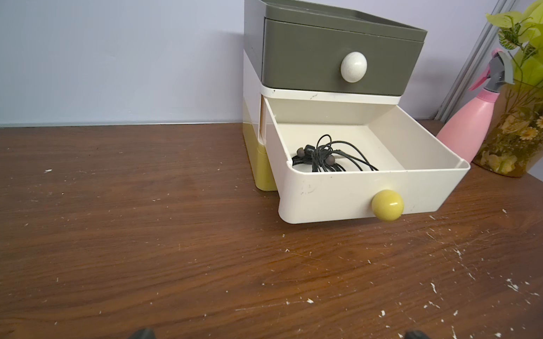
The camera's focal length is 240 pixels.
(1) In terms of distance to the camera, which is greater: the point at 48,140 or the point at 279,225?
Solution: The point at 48,140.
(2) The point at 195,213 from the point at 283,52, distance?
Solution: 21.8 centimetres.
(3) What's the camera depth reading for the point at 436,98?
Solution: 73.4 centimetres.
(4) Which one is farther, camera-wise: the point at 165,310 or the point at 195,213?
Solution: The point at 195,213.
